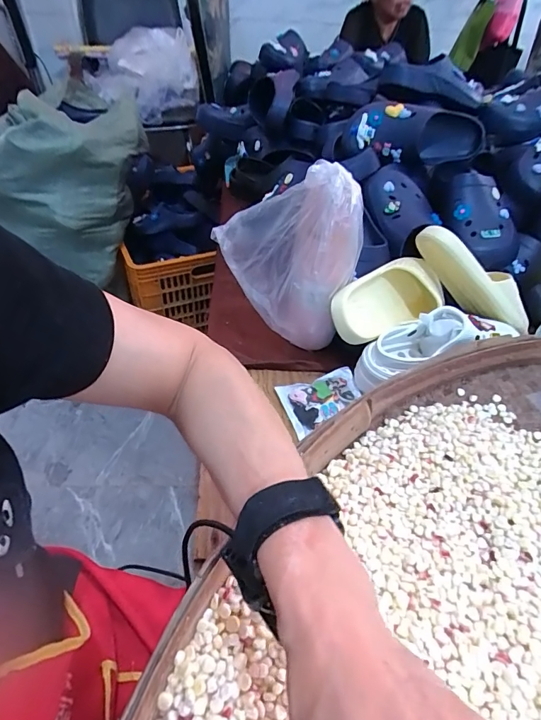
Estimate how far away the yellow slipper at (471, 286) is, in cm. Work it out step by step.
Edges: (415, 239), (528, 323)
Actual span across the view: about 21.3 cm
Span in pixels = sqrt((528 - 415)^2 + (323 - 239)^2) = 141 px
Focal length: about 410 px
Depth = focal length * actual span / span in pixels = 410 * 21.3 / 141 = 61.9 cm
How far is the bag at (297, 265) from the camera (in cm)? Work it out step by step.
Edges: (236, 212), (324, 348)
Actual span across the view: about 21.5 cm
Span in pixels = sqrt((324 - 236)^2 + (348 - 212)^2) = 162 px
Depth = focal length * actual span / span in pixels = 410 * 21.5 / 162 = 54.4 cm
